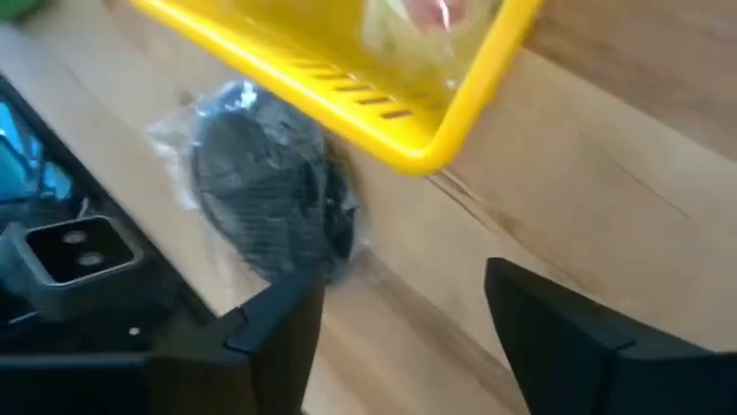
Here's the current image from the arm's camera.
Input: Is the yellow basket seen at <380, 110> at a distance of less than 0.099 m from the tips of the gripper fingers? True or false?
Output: True
